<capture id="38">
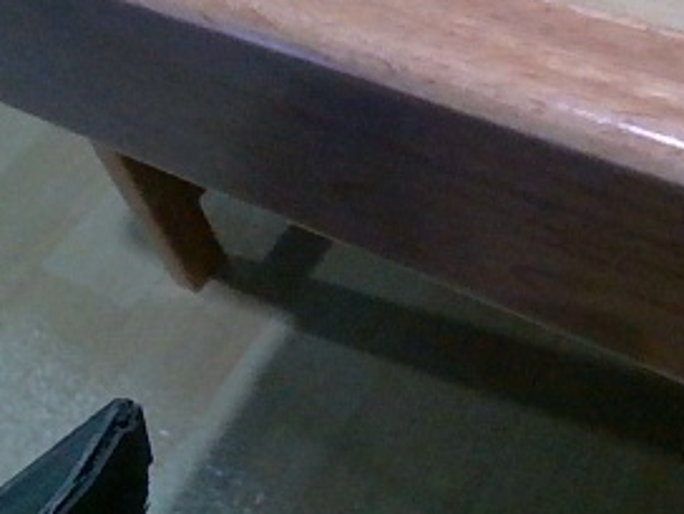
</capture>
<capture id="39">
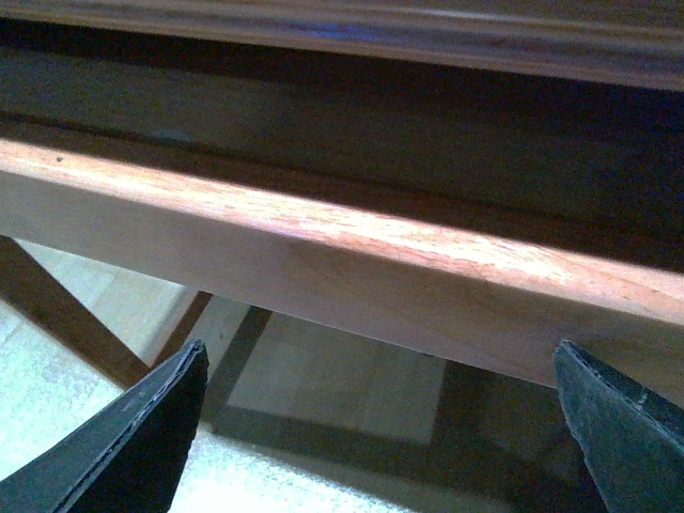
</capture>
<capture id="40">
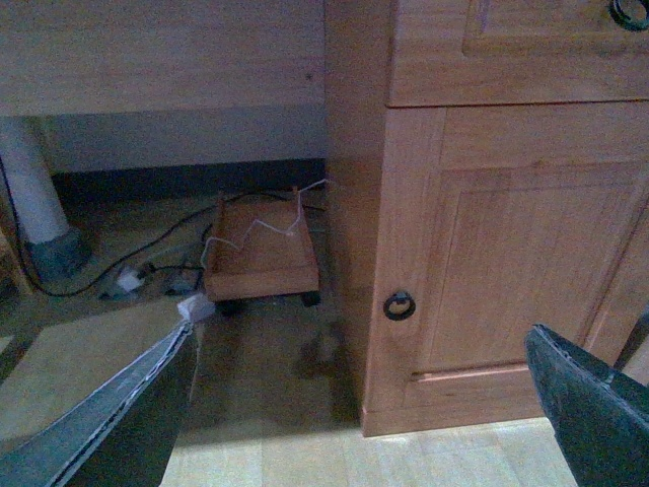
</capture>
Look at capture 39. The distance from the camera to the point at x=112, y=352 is 61.3 cm.
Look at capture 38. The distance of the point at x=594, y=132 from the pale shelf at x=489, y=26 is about 2.0 cm.
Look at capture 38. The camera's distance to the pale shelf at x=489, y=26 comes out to 11.6 cm.
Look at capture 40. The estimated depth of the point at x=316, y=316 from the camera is 100.9 cm.
